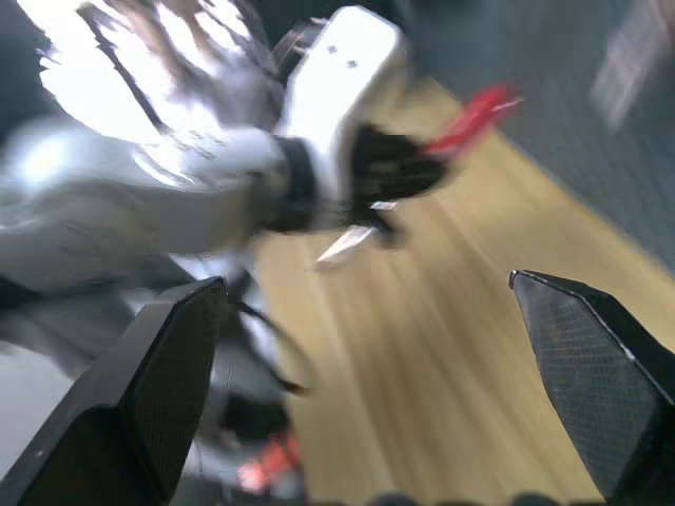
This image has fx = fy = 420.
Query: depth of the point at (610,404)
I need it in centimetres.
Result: 6.8 centimetres.
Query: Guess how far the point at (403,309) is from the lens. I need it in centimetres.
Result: 37.5 centimetres.
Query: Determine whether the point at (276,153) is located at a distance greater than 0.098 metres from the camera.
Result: Yes.
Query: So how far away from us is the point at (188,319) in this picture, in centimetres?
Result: 8.1 centimetres.
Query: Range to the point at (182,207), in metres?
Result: 0.202 metres.
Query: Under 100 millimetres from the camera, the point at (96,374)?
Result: Yes.
